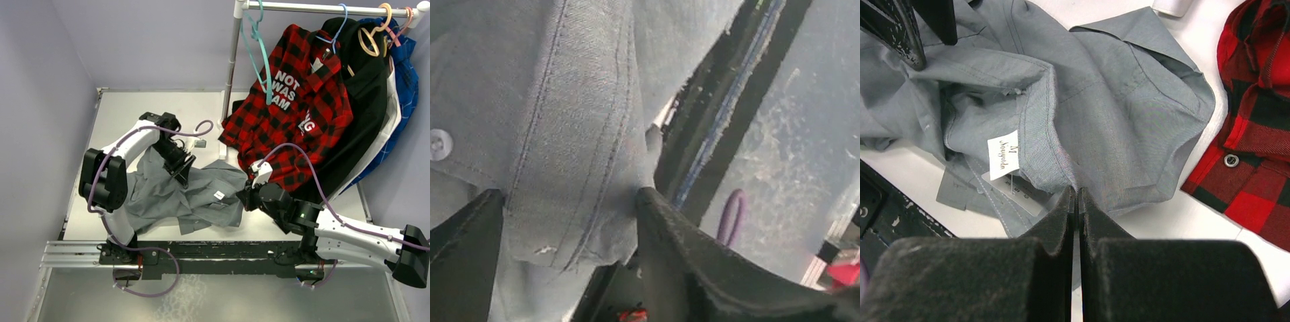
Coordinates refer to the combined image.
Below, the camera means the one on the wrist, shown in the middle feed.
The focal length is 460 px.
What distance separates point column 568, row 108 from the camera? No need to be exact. Approx. 13 cm.
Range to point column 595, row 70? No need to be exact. Approx. 13 cm.
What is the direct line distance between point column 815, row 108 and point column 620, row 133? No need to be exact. Approx. 41 cm.
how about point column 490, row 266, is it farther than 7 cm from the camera Yes.
